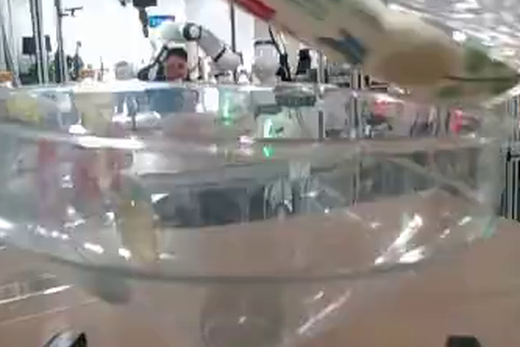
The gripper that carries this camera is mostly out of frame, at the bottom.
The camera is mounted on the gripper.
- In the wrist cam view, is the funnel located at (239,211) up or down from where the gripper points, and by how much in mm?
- 47 millimeters up
